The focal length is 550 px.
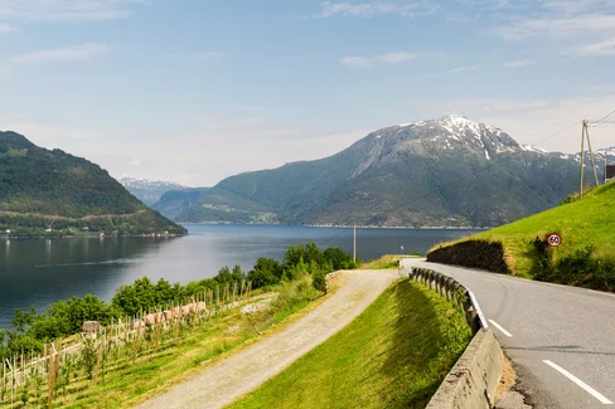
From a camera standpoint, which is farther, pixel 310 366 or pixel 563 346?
pixel 310 366

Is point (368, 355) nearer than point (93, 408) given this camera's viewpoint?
Yes

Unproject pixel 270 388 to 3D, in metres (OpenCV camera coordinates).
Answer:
(-1.81, 8.94, 26.39)

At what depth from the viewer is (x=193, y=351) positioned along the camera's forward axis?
44.1 metres

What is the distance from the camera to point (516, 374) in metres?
11.7

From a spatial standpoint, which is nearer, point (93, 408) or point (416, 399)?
point (416, 399)

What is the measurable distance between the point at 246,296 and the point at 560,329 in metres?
65.4

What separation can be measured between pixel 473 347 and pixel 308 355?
21.7 meters

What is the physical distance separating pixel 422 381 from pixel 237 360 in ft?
76.9

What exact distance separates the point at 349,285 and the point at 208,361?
24333mm

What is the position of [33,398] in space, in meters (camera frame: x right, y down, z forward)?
(-19.84, 14.05, 39.12)

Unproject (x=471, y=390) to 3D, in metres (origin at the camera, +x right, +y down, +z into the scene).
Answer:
(2.54, 2.89, 8.44)

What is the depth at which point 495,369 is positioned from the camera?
11.1 meters

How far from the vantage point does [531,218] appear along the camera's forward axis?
57414 mm

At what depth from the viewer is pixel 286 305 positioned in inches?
2137

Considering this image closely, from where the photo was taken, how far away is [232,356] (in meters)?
35.5

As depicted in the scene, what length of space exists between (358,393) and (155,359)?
32243 mm

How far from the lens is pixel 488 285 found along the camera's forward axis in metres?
33.0

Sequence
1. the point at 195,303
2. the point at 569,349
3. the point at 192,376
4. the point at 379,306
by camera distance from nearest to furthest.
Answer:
the point at 569,349
the point at 192,376
the point at 379,306
the point at 195,303

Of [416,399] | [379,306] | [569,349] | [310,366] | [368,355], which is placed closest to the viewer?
[416,399]

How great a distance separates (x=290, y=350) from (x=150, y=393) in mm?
8924

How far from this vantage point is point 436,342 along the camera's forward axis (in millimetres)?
15678

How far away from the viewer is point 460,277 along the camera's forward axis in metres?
39.5
